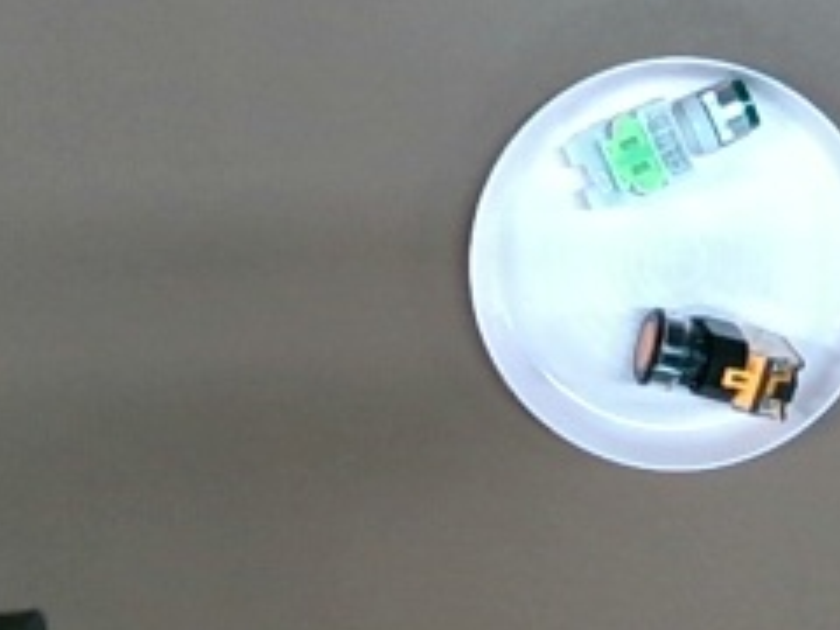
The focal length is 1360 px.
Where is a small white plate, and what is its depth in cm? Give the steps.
Location: (768, 239)
Endpoints: (532, 118), (824, 410)
Apparent size = sqrt((824 - 532)^2 + (410 - 118)^2) = 413 px
Real size: about 18.5 cm
Distance from the camera = focal length * real size / apparent size = 1360 * 18.5 / 413 = 60.9 cm
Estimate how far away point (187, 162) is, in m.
0.62
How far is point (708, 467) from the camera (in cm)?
60.4
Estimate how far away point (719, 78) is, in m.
0.60
